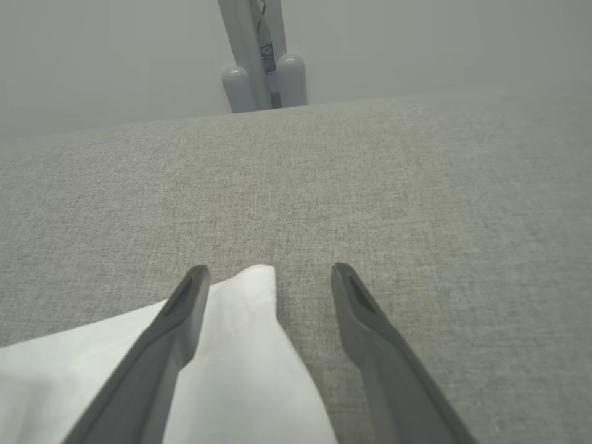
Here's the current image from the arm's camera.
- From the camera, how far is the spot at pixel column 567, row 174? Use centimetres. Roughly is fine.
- Approximately 17 centimetres.
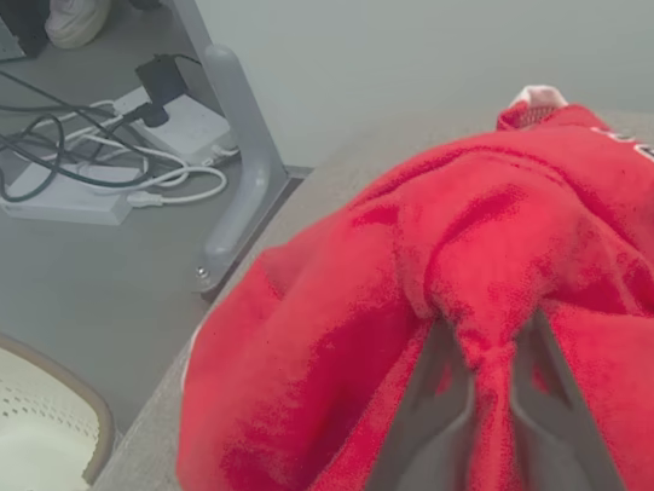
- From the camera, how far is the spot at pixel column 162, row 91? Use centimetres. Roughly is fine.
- Approximately 117 centimetres.
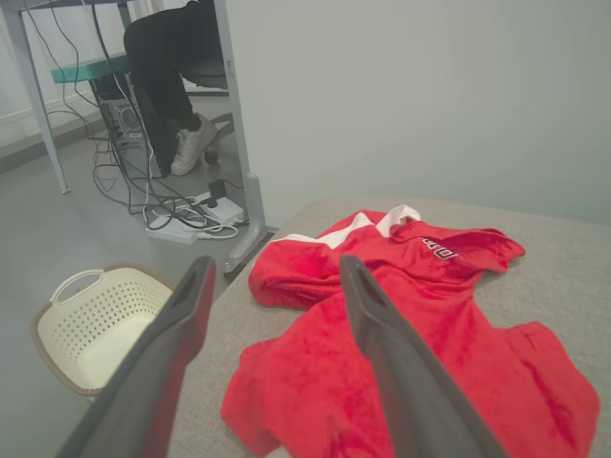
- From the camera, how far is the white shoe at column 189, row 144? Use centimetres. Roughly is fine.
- Approximately 142 centimetres.
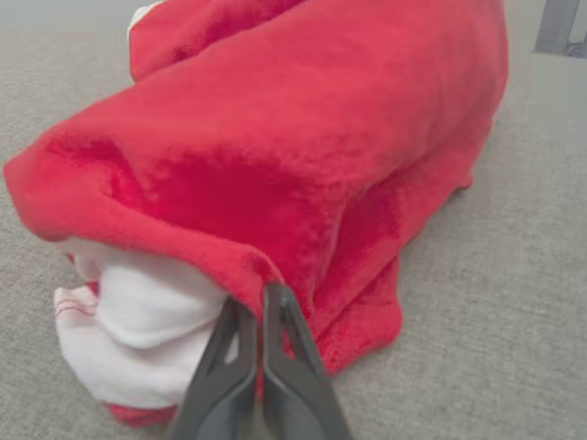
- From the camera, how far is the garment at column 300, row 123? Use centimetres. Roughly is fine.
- Approximately 10 centimetres.
